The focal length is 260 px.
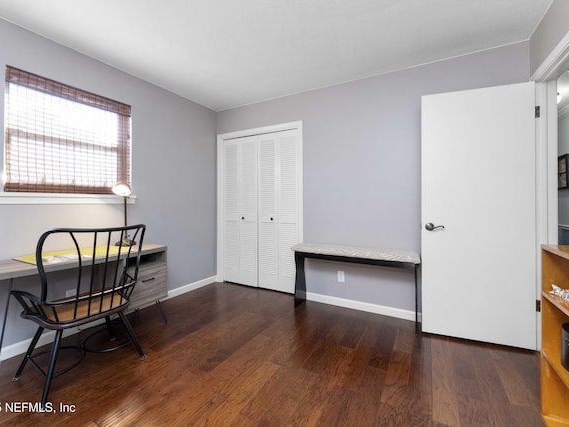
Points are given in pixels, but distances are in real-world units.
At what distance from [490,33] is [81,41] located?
10.7 ft

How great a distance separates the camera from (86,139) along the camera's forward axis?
2.38 metres

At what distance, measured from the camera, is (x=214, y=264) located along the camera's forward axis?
3746mm

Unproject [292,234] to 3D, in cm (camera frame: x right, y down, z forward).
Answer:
(10, 26, 321)

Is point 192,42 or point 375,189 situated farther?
point 375,189

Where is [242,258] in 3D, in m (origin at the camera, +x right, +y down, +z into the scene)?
(-0.57, 0.62, 3.60)

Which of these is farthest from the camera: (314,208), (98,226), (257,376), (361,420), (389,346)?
(314,208)

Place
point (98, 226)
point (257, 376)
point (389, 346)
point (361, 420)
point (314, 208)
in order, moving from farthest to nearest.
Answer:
1. point (314, 208)
2. point (98, 226)
3. point (389, 346)
4. point (257, 376)
5. point (361, 420)

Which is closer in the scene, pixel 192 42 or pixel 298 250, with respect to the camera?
pixel 192 42

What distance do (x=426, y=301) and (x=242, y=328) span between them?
5.34 feet

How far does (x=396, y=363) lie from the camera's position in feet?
6.03

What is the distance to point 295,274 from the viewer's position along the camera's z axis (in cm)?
309

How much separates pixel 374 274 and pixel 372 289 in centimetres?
16

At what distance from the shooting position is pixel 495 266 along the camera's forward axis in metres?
2.06

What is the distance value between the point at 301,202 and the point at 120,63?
2.27 m

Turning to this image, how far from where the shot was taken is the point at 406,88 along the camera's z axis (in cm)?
254

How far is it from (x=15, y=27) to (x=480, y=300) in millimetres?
4105

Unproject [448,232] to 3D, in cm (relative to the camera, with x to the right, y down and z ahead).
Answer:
(136, 16, 218)

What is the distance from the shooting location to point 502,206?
2021 millimetres

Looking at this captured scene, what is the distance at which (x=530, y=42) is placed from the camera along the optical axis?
2.09m

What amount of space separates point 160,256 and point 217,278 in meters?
1.30

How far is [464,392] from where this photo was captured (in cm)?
155

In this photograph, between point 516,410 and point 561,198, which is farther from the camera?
point 561,198
